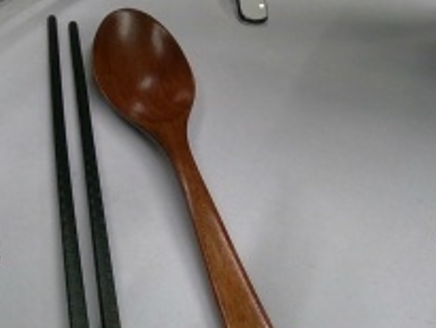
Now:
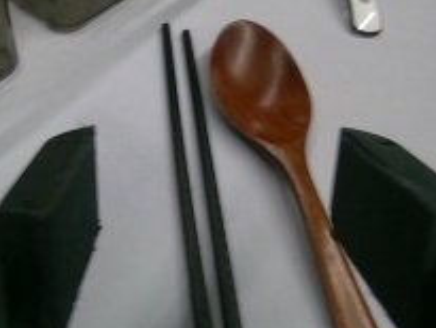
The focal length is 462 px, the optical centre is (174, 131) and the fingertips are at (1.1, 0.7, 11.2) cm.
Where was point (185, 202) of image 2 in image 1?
[63, 188]
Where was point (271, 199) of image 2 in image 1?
[154, 178]
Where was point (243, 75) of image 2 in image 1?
[126, 60]
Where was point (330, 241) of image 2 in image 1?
[209, 212]
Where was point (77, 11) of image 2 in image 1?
out of view
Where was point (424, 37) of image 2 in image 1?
[308, 24]
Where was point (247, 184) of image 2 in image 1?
[130, 166]
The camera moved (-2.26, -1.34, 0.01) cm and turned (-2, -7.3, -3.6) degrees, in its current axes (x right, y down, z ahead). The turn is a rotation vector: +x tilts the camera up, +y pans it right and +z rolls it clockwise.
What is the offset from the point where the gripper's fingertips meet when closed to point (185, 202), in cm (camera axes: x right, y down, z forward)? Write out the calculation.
In image 1: (63, 188)
Lens distortion: small
Corrected for the turn = (63, 188) rotated by (2, 7.3, 3.6) degrees = (121, 166)
Shift in x = 121 - 185 = -64 px
Pixels from centre = 121 - 174 = -53 px
Depth = (focal length * move right - pixels from centre * move ahead) / shift = (462 * (-2.26) - (-53) * 0.01) / (-64) = (-1044.12 - (-0.53)) / (-64) = -1043.59 / (-64) = 16.3 cm
Right of the camera = (x - centre x) * depth / focal length = (185 - 174) * 16.3 / 462 = 0.4 cm
Down from the camera = (y - centre y) * depth / focal length = (202 - 131) * 16.3 / 462 = 2.5 cm
Offset = (right, down, depth) - fingertips = (0.4, 2.5, 16.3) - (1.1, 0.7, 11.2) = (-0.7, 1.8, 5.1) cm
Between the fingers? no
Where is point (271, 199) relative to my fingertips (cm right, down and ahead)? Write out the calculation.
In image 1: (154, 178)
Lens distortion: small
Corrected for the turn = (154, 178) rotated by (2, 7.3, 3.6) degrees = (210, 162)
Shift in x = 210 - 271 = -61 px
Pixels from centre = 210 - 174 = 36 px
Depth = (focal length * move right - pixels from centre * move ahead) / shift = (462 * (-2.26) - 36 * 0.01) / (-61) = (-1044.12 - 0.36) / (-61) = -1044.48 / (-61) = 17.1 cm
Right of the camera = (x - centre x) * depth / focal length = (271 - 174) * 17.1 / 462 = 3.6 cm
Down from the camera = (y - centre y) * depth / focal length = (199 - 131) * 17.1 / 462 = 2.5 cm
Offset = (right, down, depth) - fingertips = (3.6, 2.5, 17.1) - (1.1, 0.7, 11.2) = (2.5, 1.8, 5.9) cm
Between the fingers? no
